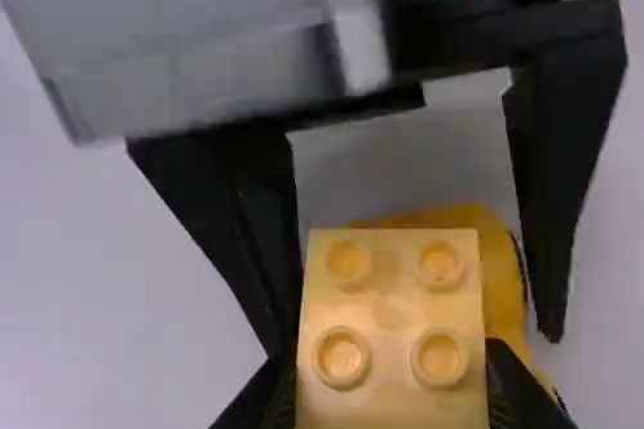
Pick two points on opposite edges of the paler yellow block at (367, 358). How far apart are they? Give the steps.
True span ≈ 3.1 cm
Edges: (298, 358), (484, 358)
Span in pixels = 484 − 298 = 186 px
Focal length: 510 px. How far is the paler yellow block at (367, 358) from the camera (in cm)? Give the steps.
Distance = focal length × true span / span in pixels = 510 × 3.1 / 186 = 8.5 cm
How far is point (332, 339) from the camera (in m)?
0.09
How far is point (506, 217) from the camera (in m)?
0.18
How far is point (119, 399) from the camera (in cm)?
16.3
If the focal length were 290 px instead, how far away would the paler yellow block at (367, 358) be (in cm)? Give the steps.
Distance = focal length × true span / span in pixels = 290 × 3.1 / 186 = 4.8 cm
